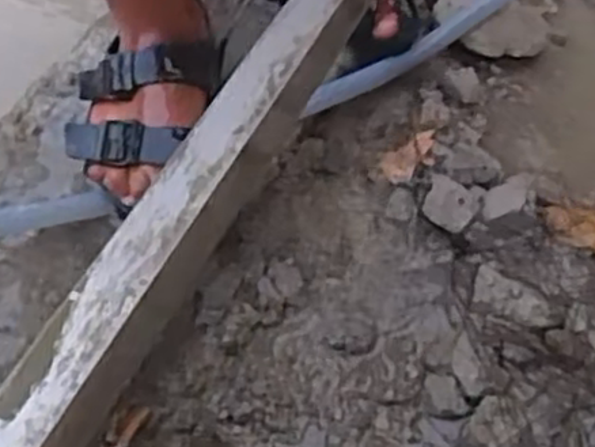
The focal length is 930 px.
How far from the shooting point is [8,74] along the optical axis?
0.963 metres

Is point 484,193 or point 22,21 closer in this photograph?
point 484,193

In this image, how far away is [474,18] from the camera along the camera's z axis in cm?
90.8

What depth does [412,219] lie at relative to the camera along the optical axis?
0.802m

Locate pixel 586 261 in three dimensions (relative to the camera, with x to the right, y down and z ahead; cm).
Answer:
(25.0, 3.3, 79.4)

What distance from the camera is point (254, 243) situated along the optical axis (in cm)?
75.0

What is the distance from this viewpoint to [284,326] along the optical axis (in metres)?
0.725

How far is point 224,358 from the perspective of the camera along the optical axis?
2.295 feet

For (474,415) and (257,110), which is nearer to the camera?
(257,110)

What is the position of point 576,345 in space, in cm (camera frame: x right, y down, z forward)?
(22.3, 9.7, 73.8)

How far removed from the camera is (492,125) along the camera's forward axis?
880mm

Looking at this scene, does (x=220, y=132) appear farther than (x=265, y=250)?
No

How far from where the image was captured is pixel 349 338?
0.727m

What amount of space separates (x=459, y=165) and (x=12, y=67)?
469mm

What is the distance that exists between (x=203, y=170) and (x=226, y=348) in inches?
11.93

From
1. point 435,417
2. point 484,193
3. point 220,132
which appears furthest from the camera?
point 484,193

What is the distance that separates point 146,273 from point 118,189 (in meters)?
0.319

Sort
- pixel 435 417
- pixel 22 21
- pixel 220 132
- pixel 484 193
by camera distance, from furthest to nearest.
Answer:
1. pixel 22 21
2. pixel 484 193
3. pixel 435 417
4. pixel 220 132

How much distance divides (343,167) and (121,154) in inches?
8.18

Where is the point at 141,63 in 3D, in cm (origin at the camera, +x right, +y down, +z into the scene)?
(-11.7, -12.1, 70.5)

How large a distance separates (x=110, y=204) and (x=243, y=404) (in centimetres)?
17.5

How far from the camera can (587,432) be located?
704mm
